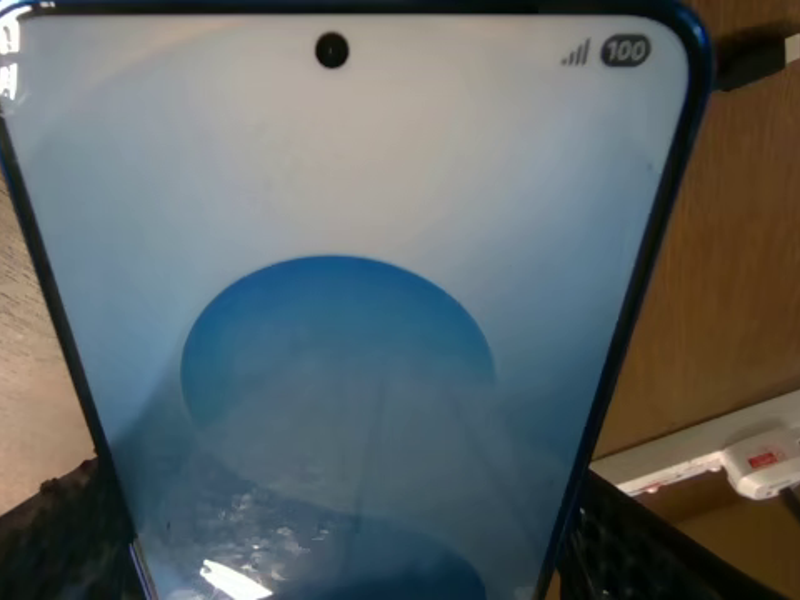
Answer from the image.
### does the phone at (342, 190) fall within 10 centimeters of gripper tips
yes

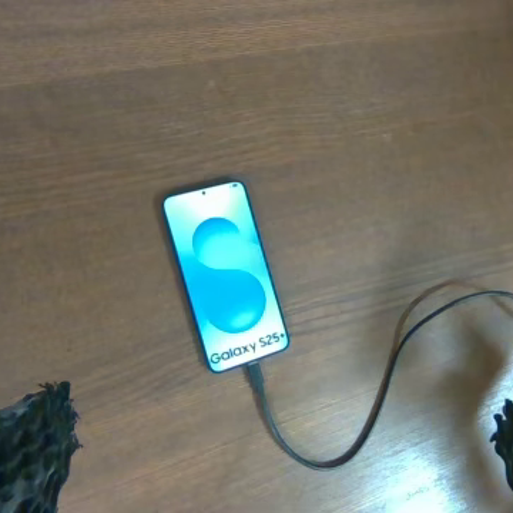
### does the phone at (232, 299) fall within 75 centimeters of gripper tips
yes

